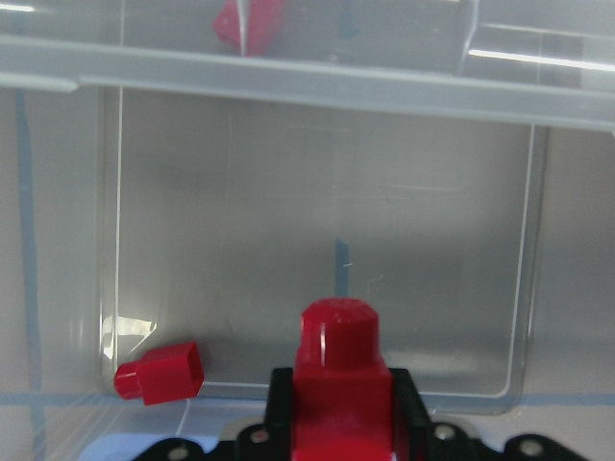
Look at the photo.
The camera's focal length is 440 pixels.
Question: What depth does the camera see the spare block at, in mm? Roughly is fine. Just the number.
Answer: 305

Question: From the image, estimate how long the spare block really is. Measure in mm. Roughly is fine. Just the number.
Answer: 61

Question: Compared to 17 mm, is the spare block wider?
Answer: Yes.

